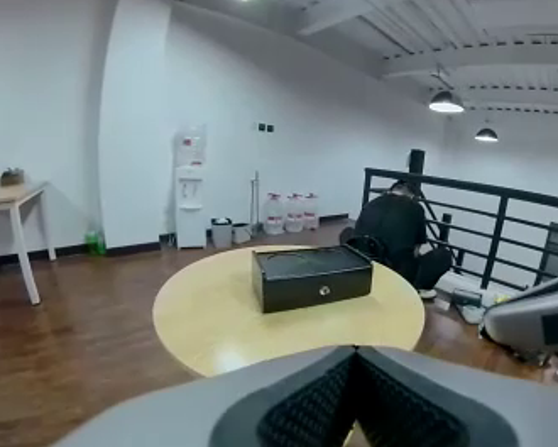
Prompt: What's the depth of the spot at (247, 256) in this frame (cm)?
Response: About 78.7 centimeters.

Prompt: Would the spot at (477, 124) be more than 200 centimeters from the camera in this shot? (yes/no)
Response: Yes.

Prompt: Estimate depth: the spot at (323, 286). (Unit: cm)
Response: About 50.2 centimeters.

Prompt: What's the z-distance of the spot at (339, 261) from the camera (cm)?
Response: About 55.9 centimeters.

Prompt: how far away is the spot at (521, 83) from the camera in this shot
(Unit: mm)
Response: About 2853 millimeters.

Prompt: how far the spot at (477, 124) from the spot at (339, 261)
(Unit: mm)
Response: About 6208 millimeters.

